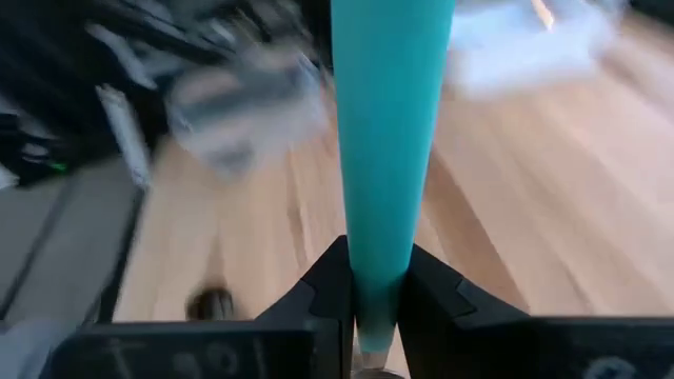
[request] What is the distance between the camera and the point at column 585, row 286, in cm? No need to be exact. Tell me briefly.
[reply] Measured from the camera, the point at column 585, row 286 is 27 cm away.
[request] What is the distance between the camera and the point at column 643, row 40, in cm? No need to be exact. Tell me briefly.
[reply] Measured from the camera, the point at column 643, row 40 is 42 cm away.
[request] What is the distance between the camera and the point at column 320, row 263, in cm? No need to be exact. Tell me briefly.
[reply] Measured from the camera, the point at column 320, row 263 is 8 cm away.
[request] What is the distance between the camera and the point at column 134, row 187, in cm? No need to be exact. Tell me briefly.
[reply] Measured from the camera, the point at column 134, row 187 is 51 cm away.
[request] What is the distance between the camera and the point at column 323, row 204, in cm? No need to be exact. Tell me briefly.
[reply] Measured from the camera, the point at column 323, row 204 is 39 cm away.
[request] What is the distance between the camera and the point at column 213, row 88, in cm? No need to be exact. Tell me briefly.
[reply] Measured from the camera, the point at column 213, row 88 is 53 cm away.
